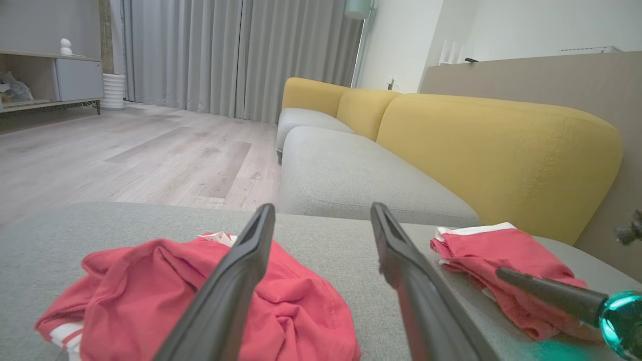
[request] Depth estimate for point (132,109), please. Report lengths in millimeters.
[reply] About 2678 mm from the camera.
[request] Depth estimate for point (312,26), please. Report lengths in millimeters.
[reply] About 3162 mm from the camera.
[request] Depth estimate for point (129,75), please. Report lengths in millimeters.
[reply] About 3033 mm from the camera.
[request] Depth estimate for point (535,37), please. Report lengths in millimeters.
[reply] About 1194 mm from the camera.
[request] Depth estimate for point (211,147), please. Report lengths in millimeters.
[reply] About 1928 mm from the camera.
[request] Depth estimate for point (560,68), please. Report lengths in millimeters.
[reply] About 866 mm from the camera.
